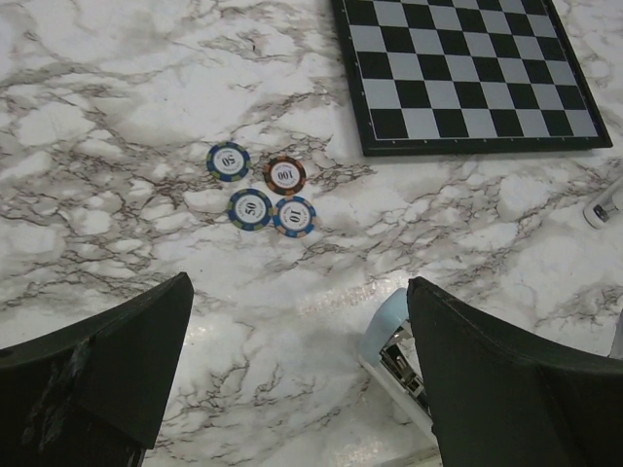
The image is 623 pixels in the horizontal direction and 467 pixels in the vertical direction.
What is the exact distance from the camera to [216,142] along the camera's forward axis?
353 millimetres

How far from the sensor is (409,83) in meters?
0.401

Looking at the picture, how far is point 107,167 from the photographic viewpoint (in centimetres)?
32.3

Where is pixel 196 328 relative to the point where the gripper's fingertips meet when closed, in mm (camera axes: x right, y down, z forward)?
(-87, 53, 152)

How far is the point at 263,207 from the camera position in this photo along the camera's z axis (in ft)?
1.119

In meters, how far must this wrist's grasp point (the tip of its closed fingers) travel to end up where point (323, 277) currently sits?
0.189

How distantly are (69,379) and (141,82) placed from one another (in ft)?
1.143

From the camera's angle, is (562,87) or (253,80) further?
(562,87)

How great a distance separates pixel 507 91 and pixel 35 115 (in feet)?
1.562

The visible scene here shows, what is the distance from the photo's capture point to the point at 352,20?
1.350 feet

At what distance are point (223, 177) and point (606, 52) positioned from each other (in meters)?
0.567

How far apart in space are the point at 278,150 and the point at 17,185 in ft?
0.716

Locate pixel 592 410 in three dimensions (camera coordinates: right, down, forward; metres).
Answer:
(0.038, 0.024, 0.052)

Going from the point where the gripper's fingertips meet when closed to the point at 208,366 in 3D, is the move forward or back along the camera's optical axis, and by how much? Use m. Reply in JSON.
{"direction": "forward", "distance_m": 0.145}

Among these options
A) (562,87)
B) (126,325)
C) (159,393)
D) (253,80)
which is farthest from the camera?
(562,87)

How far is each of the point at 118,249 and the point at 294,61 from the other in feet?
0.847

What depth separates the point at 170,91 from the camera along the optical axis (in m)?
0.359

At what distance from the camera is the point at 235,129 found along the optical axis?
362mm

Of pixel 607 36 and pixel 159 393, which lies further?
pixel 607 36

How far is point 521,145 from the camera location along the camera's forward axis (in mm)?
412

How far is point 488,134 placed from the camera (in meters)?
0.404

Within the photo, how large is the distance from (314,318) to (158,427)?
8.30 inches

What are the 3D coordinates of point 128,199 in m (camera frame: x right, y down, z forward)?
(-0.157, -0.032, 0.319)

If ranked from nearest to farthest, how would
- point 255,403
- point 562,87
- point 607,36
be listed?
point 255,403 < point 562,87 < point 607,36

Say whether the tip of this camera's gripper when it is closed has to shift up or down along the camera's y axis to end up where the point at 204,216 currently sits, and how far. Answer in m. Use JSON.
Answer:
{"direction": "up", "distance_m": 0.037}

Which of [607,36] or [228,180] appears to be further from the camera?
[607,36]

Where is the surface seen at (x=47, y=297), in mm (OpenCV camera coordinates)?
(-201, 44, 284)
